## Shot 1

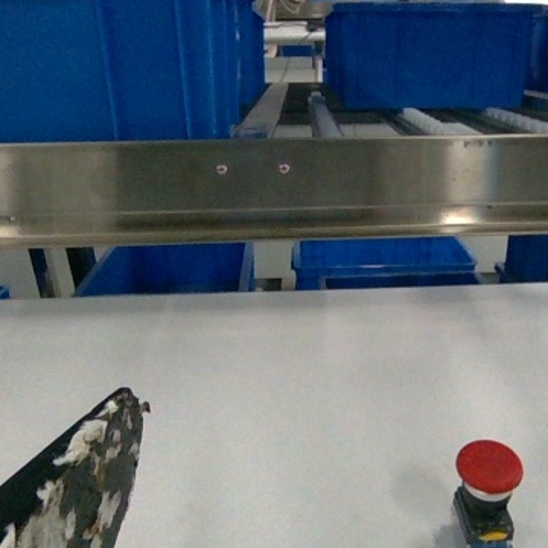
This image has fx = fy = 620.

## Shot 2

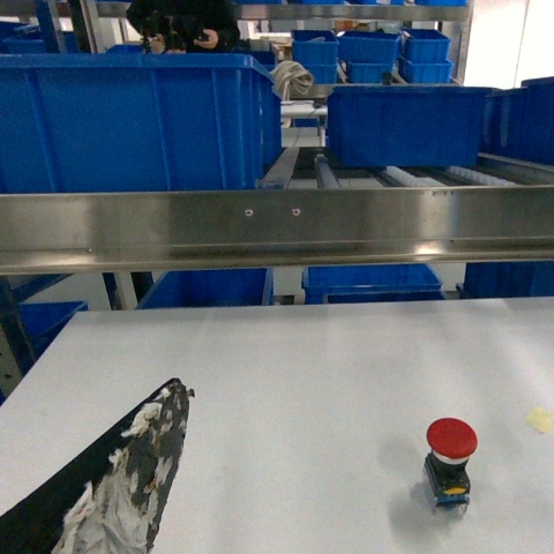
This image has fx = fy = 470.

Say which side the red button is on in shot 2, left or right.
right
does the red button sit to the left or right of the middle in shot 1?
right
